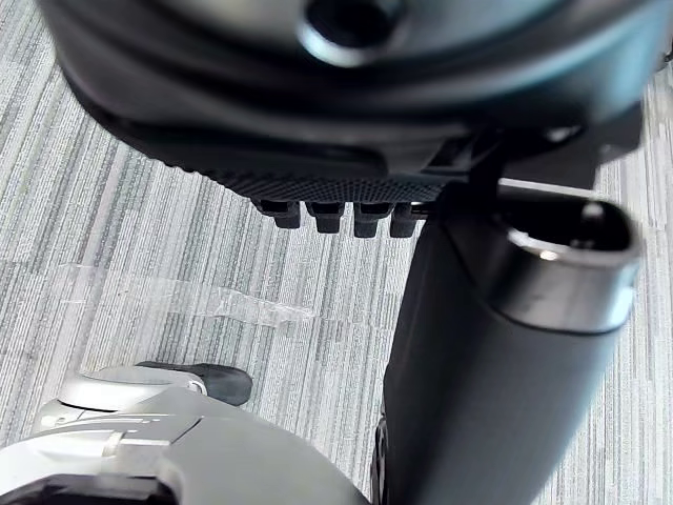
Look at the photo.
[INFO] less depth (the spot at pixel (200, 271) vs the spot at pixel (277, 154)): the spot at pixel (277, 154)
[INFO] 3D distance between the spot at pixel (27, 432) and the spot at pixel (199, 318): 30.7 centimeters
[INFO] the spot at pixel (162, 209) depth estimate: 58.9 centimeters
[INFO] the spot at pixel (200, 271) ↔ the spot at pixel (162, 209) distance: 13.5 centimeters
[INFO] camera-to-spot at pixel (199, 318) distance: 58.1 centimeters
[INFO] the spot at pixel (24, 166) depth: 53.9 centimeters
